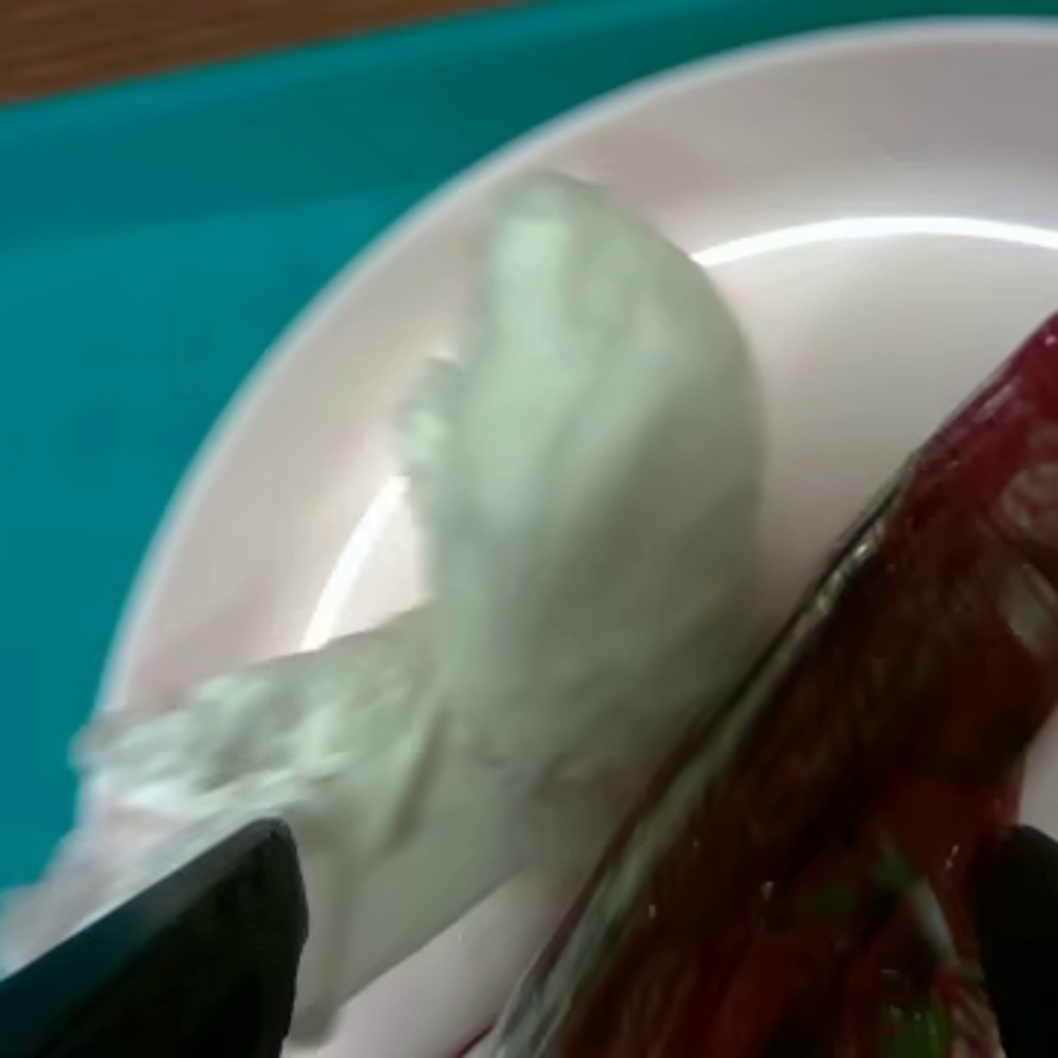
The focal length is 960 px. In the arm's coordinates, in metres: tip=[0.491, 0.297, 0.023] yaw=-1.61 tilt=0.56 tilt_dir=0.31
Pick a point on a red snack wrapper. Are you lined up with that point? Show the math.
Red snack wrapper: at (768, 938)
Spot straight below the gripper: (659, 848)
Error right in the image ≈ 0.011 m
Error up in the image ≈ -0.010 m
Image right, in the arm's axes = (cos(yaw), sin(yaw)) = (cos(-1.61), sin(-1.61)) = (-0.039, -0.999)
Image up, in the arm's axes = (-sin(yaw), cos(yaw)) = (0.999, -0.039)
Move = error right × image right + error up × image up = 0.011 × (-0.039, -0.999) + (-0.010) × (0.999, -0.039) = (-0.010, -0.011) m
New position = tip + move = (0.491, 0.297) + (-0.010, -0.011) = (0.481, 0.286) m
Distance to move = √((-0.010)² + (-0.011)²) = 0.015 m
Lined up (within 0.02 m)? 0.015 < 0.02, so yes
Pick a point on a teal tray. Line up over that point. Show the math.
Teal tray: at (10, 304)
Spot straight below the gripper: (659, 848)
Error right in the image ≈ -0.111 m
Error up in the image ≈ 0.075 m
Image right, in the arm's axes = (cos(yaw), sin(yaw)) = (cos(-1.61), sin(-1.61)) = (-0.039, -0.999)
Image up, in the arm's axes = (-sin(yaw), cos(yaw)) = (0.999, -0.039)
Move = error right × image right + error up × image up = -0.111 × (-0.039, -0.999) + 0.075 × (0.999, -0.039) = (0.079, 0.108) m
New position = tip + move = (0.491, 0.297) + (0.079, 0.108) = (0.570, 0.405) m
Distance to move = √(0.079² + 0.108²) = 0.134 m
Already lined up (within 0.02 m)? 0.134 ≥ 0.02, so no
